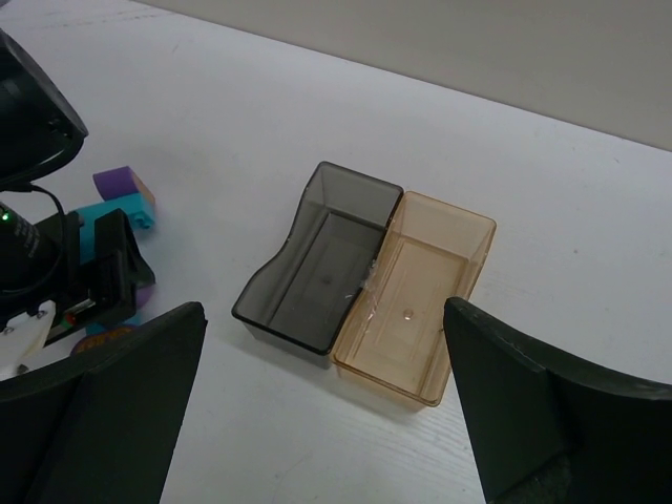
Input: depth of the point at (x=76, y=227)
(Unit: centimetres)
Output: 27.9 cm.
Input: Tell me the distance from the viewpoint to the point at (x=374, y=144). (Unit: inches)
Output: 18.1 in.
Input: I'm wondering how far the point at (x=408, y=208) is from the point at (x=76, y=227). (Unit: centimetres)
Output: 25.4 cm.
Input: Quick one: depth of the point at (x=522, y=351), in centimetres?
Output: 9.3 cm.
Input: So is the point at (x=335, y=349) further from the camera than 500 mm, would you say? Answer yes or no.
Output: No.
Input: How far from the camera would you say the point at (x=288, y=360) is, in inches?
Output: 13.8 in.
